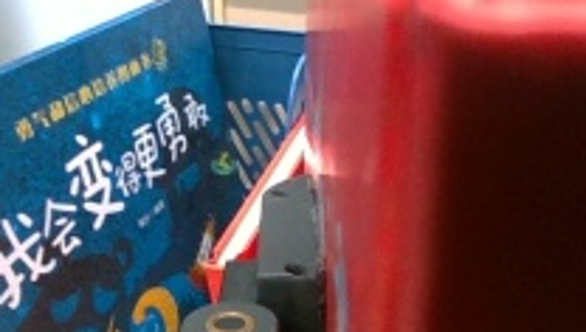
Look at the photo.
In terms of depth, which comes first from the camera: the surface at (x=280, y=130) or the dark blue book near (x=49, y=260)?
Answer: It's the dark blue book near (x=49, y=260).
In terms of depth, which comes first from the camera: the surface at (x=97, y=302) or the surface at (x=26, y=243)?
Answer: It's the surface at (x=26, y=243).
In terms of depth, which comes first from the camera: the surface at (x=94, y=206) or the surface at (x=178, y=319)?
Answer: It's the surface at (x=94, y=206).
In terms of depth, which comes first from the camera: the surface at (x=100, y=279) or the surface at (x=21, y=15)?
Answer: It's the surface at (x=100, y=279).
